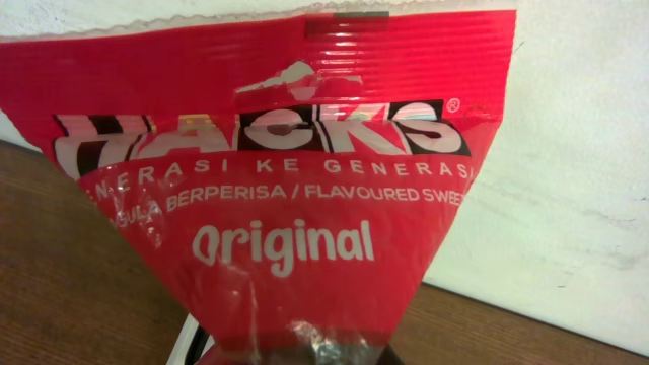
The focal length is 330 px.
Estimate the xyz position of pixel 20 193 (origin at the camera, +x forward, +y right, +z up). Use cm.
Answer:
(25.5, -23.6, -0.9)

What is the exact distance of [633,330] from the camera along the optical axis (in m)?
0.233

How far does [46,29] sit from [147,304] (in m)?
0.172

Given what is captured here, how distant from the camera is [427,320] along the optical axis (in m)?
0.243

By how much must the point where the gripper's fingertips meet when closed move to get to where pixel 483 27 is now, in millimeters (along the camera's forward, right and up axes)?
(17, 55, 87)

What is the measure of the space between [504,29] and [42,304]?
0.296 metres

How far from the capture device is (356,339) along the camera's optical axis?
6.3 centimetres

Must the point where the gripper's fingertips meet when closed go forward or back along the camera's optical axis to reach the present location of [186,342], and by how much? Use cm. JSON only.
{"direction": "forward", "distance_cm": 5.8}

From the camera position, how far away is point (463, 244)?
213 millimetres

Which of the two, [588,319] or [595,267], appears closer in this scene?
[595,267]

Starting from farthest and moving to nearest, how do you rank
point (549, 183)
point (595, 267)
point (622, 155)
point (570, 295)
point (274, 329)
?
point (570, 295)
point (595, 267)
point (549, 183)
point (622, 155)
point (274, 329)

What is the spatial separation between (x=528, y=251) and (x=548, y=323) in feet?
0.339

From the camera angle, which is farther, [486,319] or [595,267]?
[486,319]

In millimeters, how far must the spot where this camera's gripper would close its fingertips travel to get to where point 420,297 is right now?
184

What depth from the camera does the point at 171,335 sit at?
0.213 meters

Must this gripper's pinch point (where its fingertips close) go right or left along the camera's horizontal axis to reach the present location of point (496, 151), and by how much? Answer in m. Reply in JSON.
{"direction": "right", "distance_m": 0.081}

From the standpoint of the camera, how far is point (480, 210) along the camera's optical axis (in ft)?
0.604

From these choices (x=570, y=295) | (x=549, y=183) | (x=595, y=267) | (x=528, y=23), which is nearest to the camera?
(x=528, y=23)

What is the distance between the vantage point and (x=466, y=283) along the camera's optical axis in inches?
9.74

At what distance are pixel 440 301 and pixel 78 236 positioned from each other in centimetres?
27.8

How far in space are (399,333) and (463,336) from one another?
0.050 metres

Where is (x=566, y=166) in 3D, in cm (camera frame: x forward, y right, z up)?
(14.7, 11.1, 0.7)

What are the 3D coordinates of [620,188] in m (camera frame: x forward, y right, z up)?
(0.148, 0.135, -0.003)

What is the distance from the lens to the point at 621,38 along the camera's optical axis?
0.346 feet

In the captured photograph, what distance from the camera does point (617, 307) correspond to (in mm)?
218

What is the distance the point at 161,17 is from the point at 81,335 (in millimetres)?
198

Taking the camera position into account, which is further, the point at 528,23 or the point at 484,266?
the point at 484,266
